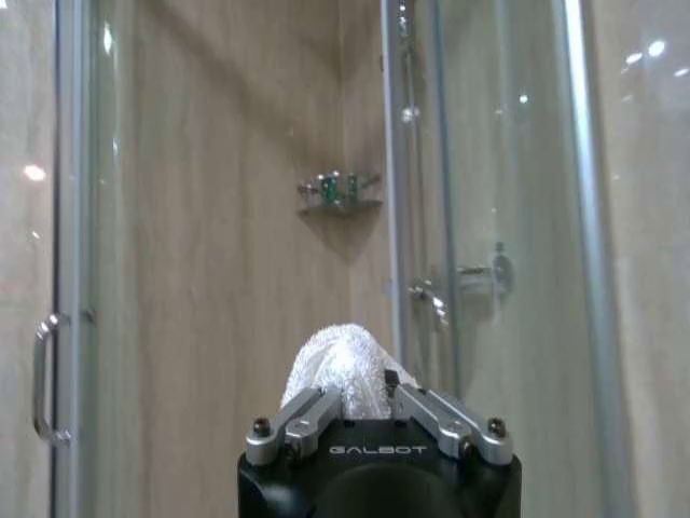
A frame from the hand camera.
z offset pixel (7,122) from pixel (402,142): 40 cm
z offset pixel (146,71) from pixel (11,288): 18 cm
z offset pixel (35,271) from pixel (582,140): 24 cm
lens-to-pixel (87,208) distance: 60 cm
Euclidean distance pixel (582,140) to pixel (402,142): 40 cm
pixel (35,271) ↔ pixel (11,288) distance: 5 cm
pixel (146,71) to pixel (87,208) dist: 61 cm
